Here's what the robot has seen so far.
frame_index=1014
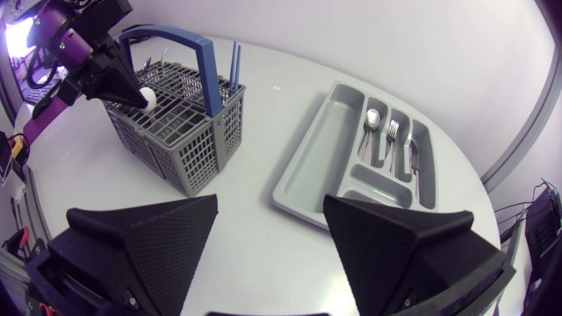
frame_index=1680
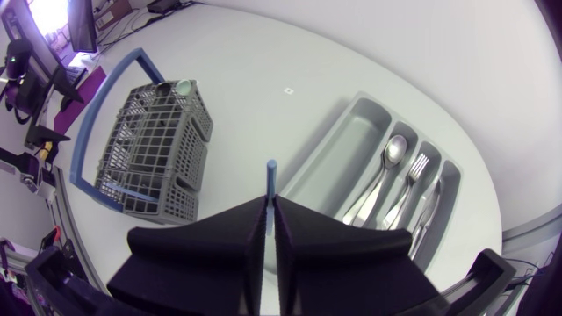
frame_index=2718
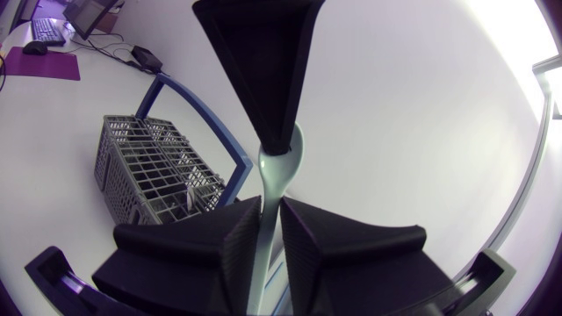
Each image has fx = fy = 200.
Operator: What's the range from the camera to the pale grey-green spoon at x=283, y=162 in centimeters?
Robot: It's about 10.8 cm away.
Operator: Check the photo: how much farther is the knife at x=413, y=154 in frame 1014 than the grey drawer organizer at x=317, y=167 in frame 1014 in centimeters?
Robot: Estimated 5.3 cm.
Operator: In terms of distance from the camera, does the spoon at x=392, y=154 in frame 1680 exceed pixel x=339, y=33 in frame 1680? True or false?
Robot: False.
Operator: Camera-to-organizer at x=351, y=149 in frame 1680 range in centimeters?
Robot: Depth: 35.5 cm.
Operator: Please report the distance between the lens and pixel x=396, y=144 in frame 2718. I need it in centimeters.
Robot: The depth is 62.5 cm.
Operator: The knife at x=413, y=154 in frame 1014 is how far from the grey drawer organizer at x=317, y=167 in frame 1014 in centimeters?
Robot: Approximately 26.7 cm.
